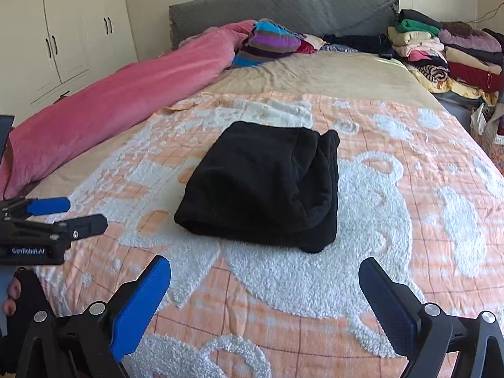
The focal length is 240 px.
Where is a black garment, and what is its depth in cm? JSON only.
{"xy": [263, 185], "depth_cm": 27.7}
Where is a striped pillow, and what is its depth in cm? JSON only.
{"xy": [269, 42], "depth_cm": 107.6}
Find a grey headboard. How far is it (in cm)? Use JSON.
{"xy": [314, 9], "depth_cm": 149.0}
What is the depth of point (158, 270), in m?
0.10
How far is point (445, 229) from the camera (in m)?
0.26
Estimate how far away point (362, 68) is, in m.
1.01
